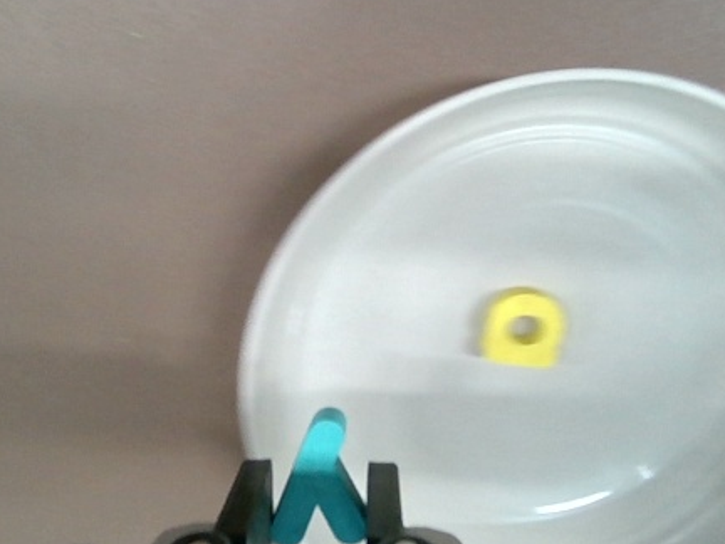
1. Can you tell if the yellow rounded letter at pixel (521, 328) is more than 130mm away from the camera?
Yes
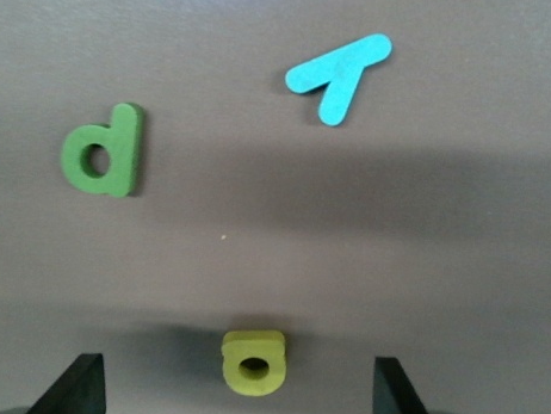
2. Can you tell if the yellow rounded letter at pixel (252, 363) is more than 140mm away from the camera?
Yes
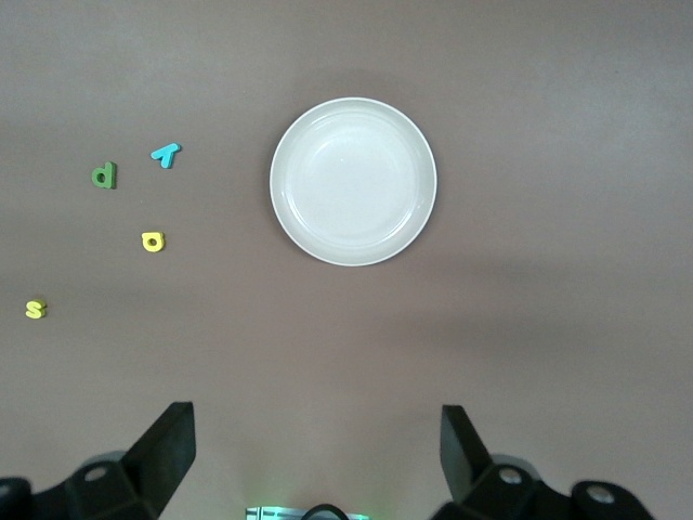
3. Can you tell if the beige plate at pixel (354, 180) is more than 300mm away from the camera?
Yes
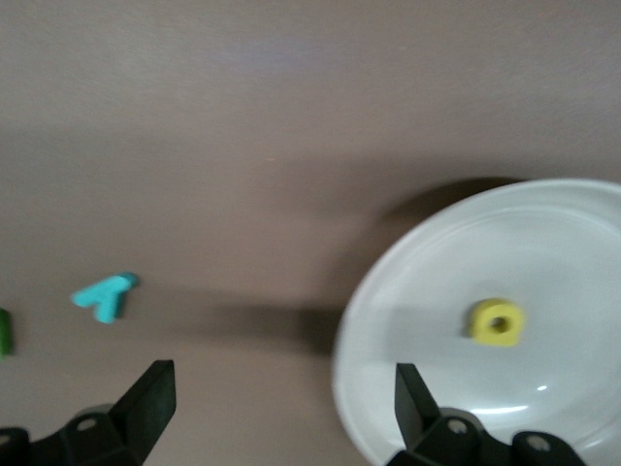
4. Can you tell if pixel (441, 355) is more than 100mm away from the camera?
Yes
